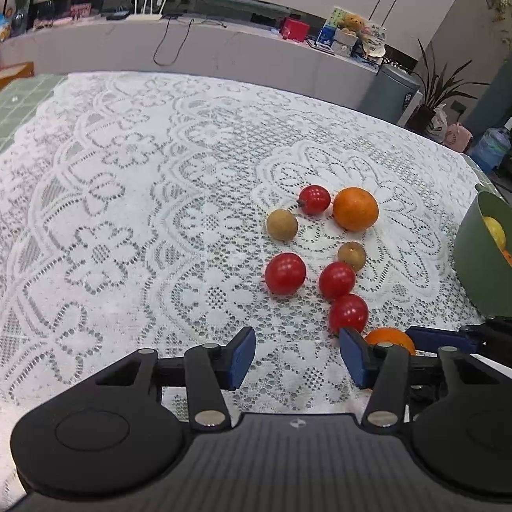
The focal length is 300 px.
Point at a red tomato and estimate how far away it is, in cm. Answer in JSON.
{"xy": [286, 271], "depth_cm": 21.4}
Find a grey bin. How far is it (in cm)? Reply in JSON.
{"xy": [393, 88], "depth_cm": 138.2}
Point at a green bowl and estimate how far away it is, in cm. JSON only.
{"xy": [493, 286], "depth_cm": 26.0}
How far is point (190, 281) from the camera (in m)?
0.208
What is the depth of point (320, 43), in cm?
145.4
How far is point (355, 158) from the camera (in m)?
0.408
